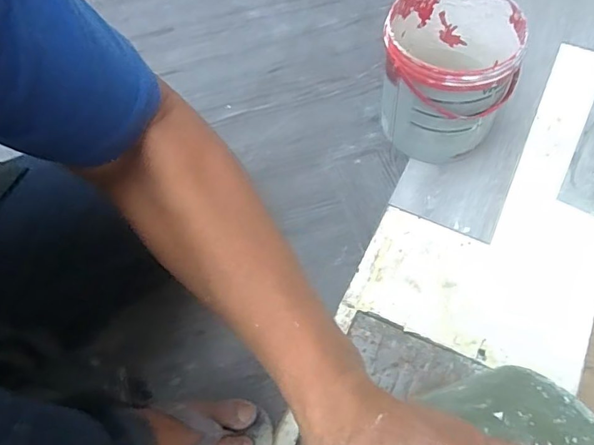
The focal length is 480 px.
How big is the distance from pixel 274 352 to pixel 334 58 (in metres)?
0.65

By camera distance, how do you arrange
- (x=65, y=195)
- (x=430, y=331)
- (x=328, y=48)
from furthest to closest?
(x=328, y=48), (x=430, y=331), (x=65, y=195)

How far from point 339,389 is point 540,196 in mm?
527

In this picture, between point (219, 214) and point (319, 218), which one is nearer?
point (219, 214)

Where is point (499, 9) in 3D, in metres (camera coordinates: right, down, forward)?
(0.266, -0.280, 0.594)

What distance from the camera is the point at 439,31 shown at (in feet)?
2.22

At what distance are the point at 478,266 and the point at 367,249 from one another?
151 millimetres

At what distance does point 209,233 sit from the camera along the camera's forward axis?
12.12 inches

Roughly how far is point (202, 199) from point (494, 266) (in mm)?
459

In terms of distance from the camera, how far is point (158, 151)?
1.028ft

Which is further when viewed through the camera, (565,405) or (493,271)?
(493,271)

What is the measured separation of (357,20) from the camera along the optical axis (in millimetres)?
854

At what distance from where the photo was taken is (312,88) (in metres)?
0.80

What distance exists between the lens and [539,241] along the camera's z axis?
0.64 meters

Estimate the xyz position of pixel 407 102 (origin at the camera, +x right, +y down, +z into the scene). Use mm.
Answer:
(148, -159, 617)

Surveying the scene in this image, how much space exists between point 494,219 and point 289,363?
0.47 metres

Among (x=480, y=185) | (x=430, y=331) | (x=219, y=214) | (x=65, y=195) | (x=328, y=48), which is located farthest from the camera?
(x=328, y=48)

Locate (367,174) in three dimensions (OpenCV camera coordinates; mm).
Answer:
(108, -73, 711)

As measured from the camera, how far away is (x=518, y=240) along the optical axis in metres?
0.64

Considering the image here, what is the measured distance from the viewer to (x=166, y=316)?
66.1 cm

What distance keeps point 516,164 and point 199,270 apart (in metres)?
0.55

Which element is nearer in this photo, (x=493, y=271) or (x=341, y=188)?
(x=493, y=271)

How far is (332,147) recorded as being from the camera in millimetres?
740
